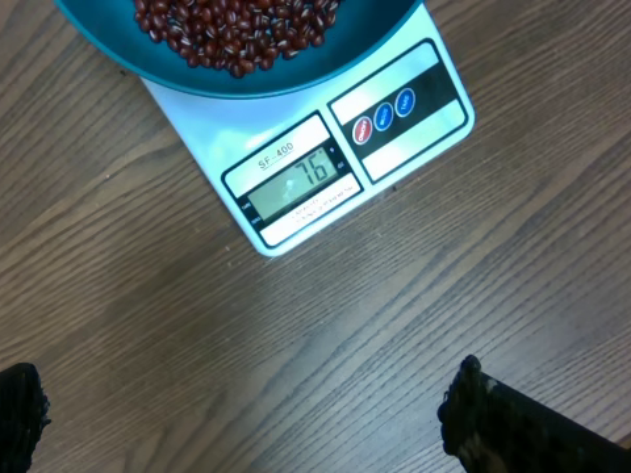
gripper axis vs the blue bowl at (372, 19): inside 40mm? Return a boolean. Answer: False
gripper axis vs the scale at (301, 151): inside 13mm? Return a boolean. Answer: False
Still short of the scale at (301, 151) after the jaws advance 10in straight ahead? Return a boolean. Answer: False
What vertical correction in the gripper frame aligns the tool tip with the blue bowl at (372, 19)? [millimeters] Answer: 77 up
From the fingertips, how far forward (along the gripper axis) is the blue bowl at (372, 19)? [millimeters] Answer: 141
